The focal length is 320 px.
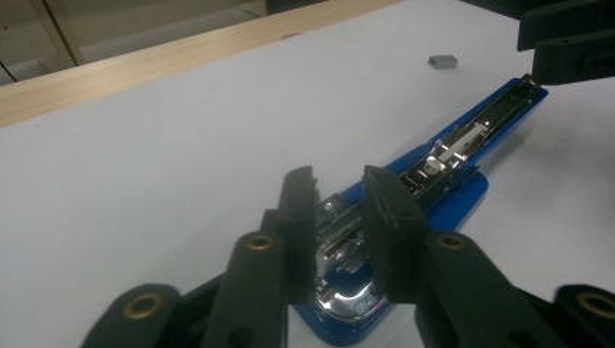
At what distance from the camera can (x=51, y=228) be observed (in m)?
0.155

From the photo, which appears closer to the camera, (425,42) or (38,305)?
(38,305)

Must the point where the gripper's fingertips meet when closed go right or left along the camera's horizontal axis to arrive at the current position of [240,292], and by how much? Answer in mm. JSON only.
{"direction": "left", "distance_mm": 21}

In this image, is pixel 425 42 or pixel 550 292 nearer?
pixel 550 292

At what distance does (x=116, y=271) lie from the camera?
143 millimetres

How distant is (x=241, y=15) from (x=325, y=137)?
1.534 metres

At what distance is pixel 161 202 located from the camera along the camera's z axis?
17.1 cm

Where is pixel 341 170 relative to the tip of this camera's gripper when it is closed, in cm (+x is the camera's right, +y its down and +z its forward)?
(1.2, -1.0, 8.4)

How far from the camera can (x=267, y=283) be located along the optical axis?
2.16 inches

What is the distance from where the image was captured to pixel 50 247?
0.487 feet

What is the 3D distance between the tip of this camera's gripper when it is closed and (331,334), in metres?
0.058

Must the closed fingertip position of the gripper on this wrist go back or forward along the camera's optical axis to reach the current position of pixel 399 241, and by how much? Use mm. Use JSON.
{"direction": "back", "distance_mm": 41}

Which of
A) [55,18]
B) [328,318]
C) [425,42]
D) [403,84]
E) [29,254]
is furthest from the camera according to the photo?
[55,18]

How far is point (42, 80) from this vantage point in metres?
0.277

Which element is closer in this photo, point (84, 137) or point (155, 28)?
point (84, 137)

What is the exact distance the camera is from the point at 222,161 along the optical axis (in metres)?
0.195

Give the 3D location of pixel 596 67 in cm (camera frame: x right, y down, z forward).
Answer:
(14.6, -5.4, 15.8)

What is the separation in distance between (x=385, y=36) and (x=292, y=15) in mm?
147

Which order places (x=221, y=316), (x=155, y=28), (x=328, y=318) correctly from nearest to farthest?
(x=221, y=316)
(x=328, y=318)
(x=155, y=28)

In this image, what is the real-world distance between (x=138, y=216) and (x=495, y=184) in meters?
0.210

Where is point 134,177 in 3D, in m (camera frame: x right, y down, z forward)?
(-0.100, 0.002, 0.181)

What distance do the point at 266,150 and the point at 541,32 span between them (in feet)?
0.582

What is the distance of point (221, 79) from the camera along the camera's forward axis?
259mm

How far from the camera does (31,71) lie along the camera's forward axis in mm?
1069

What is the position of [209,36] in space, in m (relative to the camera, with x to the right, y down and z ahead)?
(-0.113, -0.158, 0.361)

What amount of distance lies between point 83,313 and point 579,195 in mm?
277

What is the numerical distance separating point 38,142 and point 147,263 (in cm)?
12.1
